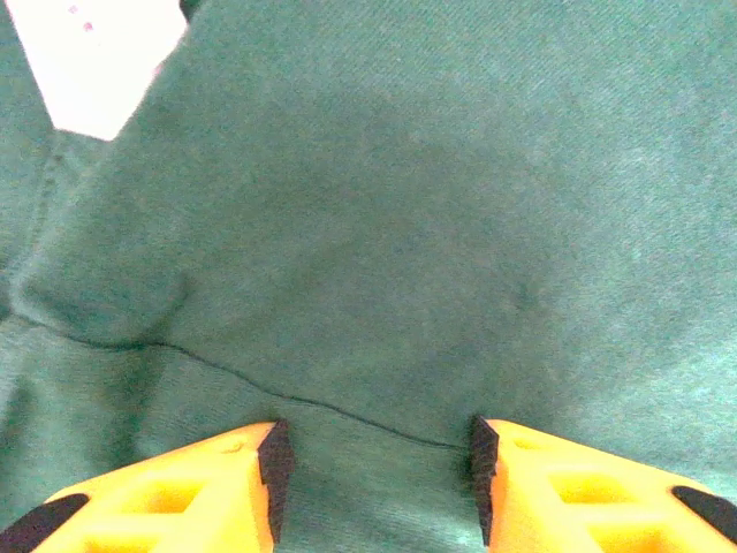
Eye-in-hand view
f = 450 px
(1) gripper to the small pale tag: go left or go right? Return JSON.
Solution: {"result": "left"}
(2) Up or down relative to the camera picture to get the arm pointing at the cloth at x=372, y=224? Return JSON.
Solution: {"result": "up"}
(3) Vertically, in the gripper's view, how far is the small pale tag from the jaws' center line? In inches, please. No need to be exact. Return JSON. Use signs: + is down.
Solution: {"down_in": -3}
